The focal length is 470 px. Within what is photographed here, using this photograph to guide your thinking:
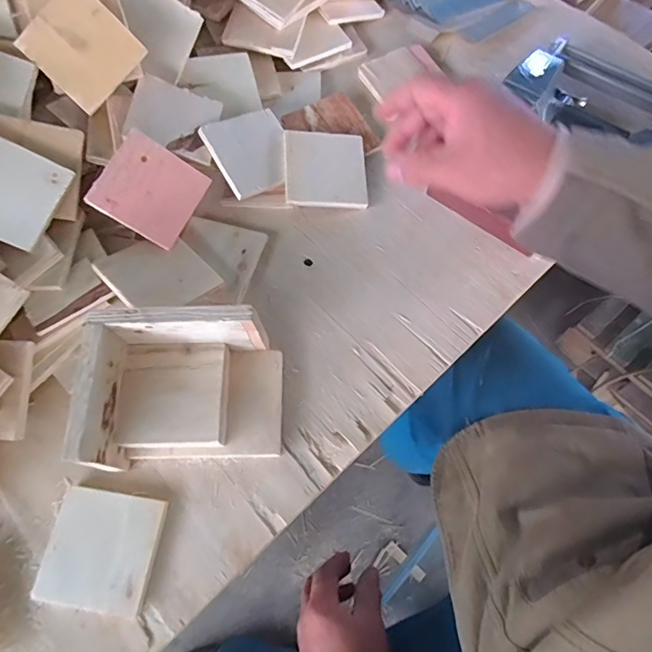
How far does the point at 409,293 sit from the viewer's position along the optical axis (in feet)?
1.69

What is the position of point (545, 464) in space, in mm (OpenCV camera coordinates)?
(219, 139, 474)

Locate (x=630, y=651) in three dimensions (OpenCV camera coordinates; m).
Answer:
(0.150, 0.161, 0.234)

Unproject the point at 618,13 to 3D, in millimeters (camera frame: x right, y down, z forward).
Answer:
(661, -706, 1072)

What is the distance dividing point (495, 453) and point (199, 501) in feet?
0.99

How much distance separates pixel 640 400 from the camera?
1043 millimetres

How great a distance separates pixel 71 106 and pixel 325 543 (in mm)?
893

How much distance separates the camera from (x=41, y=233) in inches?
18.85

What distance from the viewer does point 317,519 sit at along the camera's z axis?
3.339ft

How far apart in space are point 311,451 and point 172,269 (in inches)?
9.43

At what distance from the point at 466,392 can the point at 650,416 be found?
723 millimetres

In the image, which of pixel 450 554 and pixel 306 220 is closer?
pixel 450 554

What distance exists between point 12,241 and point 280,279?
268mm

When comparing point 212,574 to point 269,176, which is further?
point 269,176

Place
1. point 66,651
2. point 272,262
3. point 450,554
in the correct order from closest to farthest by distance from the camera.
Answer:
point 66,651 < point 450,554 < point 272,262

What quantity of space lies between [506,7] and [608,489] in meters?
0.65

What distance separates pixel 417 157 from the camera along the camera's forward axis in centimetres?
35.5

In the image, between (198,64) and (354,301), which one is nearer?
(354,301)

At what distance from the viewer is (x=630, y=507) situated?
1.384ft

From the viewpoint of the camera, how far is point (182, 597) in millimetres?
408

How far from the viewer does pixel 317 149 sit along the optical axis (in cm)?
54.7

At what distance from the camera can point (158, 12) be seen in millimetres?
526

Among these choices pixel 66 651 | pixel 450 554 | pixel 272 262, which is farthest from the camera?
pixel 272 262
